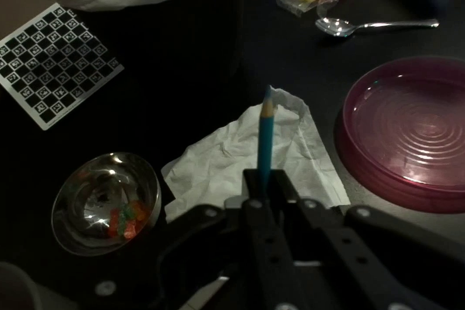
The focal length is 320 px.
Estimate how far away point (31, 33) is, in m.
0.568
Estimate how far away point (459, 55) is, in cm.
41.2
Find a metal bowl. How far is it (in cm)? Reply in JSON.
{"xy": [113, 182], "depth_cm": 36.8}
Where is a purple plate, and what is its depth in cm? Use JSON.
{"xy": [409, 139], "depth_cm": 36.2}
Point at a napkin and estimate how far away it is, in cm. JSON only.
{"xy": [202, 175], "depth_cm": 39.6}
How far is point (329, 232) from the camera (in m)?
0.102
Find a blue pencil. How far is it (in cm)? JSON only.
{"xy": [266, 116], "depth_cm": 15.5}
